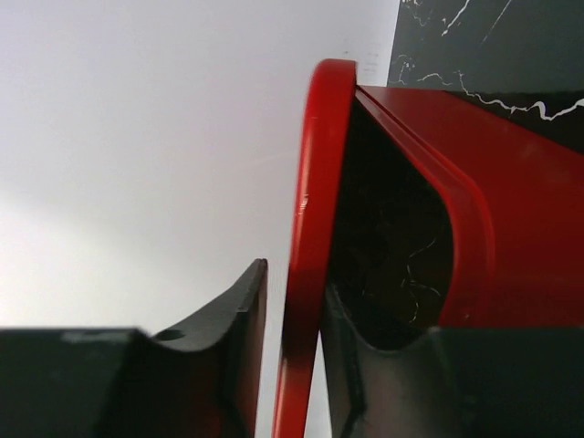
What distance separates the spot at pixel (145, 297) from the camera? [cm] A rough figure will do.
44
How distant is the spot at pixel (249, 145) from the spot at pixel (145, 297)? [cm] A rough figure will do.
23
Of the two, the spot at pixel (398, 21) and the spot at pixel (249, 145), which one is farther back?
spot at pixel (249, 145)
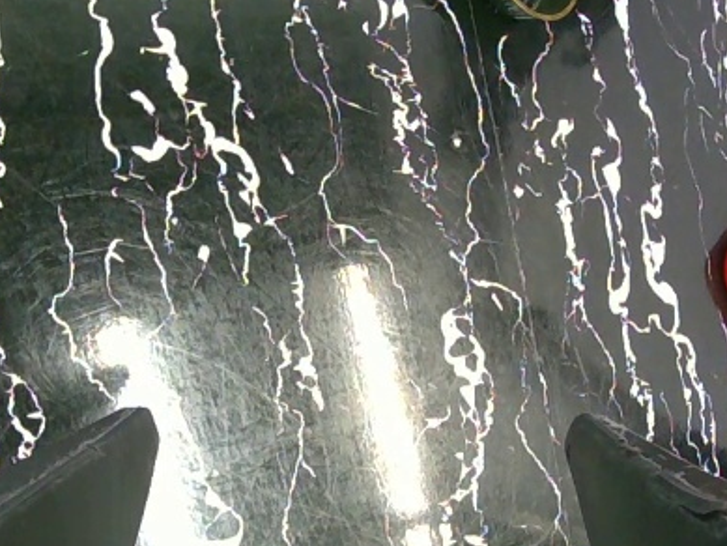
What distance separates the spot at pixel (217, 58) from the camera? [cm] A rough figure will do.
33
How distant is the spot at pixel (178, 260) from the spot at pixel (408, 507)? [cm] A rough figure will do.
17
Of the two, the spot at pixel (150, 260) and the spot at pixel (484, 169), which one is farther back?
spot at pixel (484, 169)
